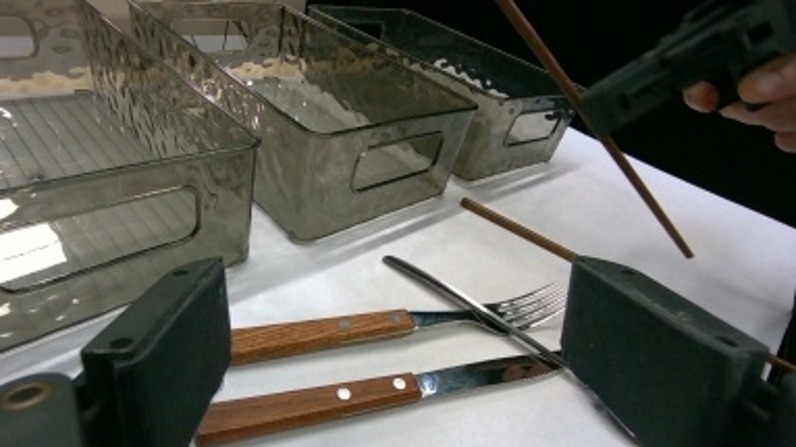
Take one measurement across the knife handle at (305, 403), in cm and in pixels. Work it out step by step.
Actual size ≈ 1.5 cm
Opposite edges: (304, 389), (309, 426)
Size in the image = √((309 − 304)² + (426 − 389)²) = 37 px
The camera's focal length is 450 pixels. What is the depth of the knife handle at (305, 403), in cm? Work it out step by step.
Depth = focal length × actual size / size in the image = 450 × 1.5 / 37 = 18.2 cm
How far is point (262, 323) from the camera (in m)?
0.230
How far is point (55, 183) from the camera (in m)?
0.163
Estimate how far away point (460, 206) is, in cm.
36.4
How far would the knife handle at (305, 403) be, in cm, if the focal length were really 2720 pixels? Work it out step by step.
Depth = focal length × actual size / size in the image = 2720 × 1.5 / 37 = 110.3 cm
